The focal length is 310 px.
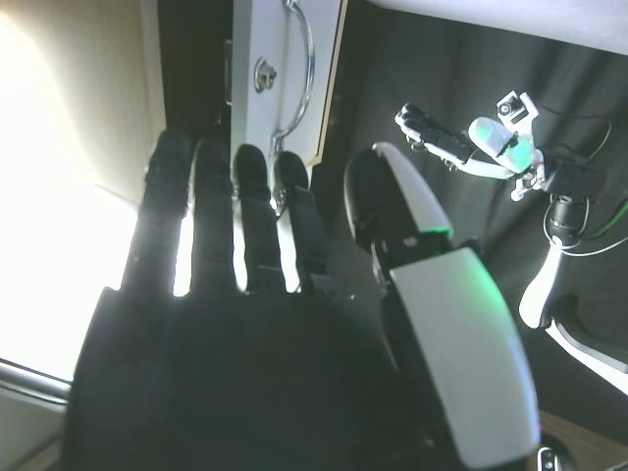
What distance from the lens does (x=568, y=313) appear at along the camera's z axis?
59.0cm

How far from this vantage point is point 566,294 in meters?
0.605

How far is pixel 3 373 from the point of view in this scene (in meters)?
0.310

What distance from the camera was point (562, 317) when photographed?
1.928ft

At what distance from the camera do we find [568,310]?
59.3 centimetres

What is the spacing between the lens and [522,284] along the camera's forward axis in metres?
1.029

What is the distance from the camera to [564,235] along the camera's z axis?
54.1cm

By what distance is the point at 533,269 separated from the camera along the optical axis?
0.994 metres
